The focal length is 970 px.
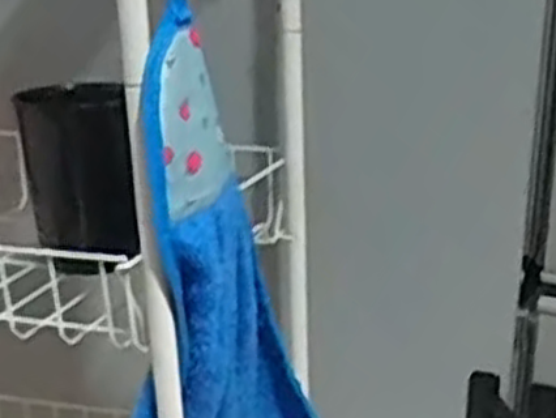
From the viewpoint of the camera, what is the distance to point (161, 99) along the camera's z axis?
435mm

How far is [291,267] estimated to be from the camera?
0.66 metres

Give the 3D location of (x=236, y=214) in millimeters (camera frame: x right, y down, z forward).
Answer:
(-20, 4, 497)

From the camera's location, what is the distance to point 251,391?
1.851 feet

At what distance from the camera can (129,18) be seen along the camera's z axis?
1.397 ft

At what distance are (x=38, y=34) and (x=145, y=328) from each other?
1.046 feet

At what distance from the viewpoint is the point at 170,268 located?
1.501 feet

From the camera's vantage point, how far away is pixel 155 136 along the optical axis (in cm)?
43.2

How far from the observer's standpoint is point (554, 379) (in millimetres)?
652

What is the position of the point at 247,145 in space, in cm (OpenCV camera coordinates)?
(-2.0, -4.2, 66.9)

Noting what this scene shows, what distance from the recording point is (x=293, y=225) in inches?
25.48

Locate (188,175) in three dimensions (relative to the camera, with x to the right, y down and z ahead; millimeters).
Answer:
(-40, -14, 453)

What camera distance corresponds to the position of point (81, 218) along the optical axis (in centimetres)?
57.5
